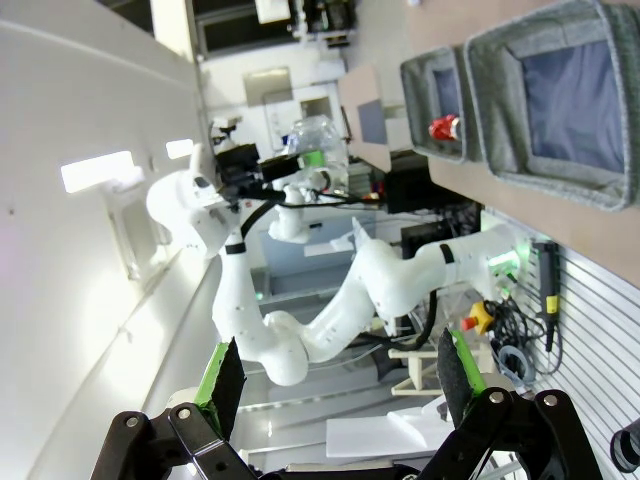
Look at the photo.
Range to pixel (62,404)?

About 1440 mm.

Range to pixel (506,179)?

About 479 mm.

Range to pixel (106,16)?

About 2434 mm.

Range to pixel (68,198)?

About 1899 mm.

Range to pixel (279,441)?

About 3169 mm.

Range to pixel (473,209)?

About 2481 mm.

